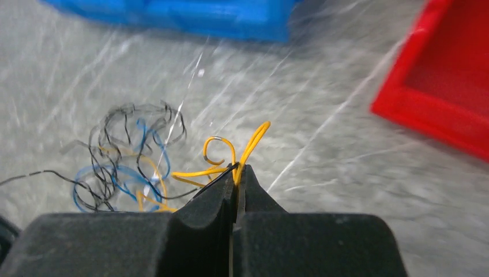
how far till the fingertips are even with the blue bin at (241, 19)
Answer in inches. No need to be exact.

5 inches

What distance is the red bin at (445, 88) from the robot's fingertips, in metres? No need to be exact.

0.19 metres

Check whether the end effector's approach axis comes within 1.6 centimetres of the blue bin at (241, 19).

no

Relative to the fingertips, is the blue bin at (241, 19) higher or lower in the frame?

higher

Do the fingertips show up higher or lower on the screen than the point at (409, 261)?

higher

